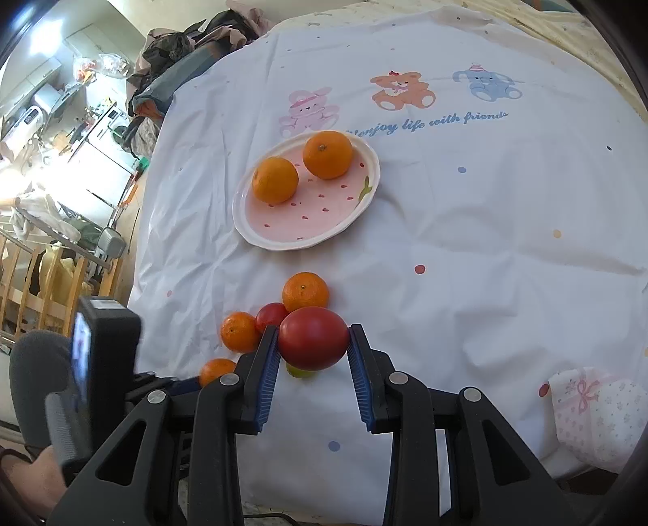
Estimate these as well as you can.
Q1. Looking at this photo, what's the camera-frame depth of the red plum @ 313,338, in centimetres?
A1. 10.2 cm from the camera.

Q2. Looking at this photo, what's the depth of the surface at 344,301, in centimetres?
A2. 23.4 cm from the camera.

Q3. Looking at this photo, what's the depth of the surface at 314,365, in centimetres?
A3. 10.4 cm from the camera.

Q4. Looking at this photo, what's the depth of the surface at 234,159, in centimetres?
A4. 39.1 cm from the camera.

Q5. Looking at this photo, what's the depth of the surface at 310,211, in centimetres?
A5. 30.4 cm from the camera.

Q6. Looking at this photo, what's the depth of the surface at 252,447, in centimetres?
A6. 19.3 cm from the camera.

